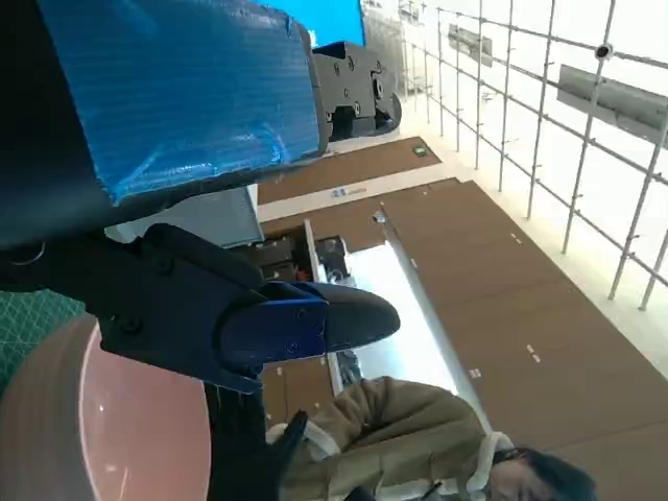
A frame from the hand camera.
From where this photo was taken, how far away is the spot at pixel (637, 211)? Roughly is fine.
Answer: 2590 millimeters
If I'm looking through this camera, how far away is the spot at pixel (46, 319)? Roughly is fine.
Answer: 343 millimeters
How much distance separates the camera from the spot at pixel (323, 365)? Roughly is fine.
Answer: 2547 millimeters
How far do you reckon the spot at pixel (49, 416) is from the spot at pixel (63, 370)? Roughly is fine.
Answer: 29 millimeters
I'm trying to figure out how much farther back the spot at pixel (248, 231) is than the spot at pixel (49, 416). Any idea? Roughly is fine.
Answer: 832 millimeters
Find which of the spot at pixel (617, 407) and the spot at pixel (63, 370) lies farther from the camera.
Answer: The spot at pixel (617, 407)
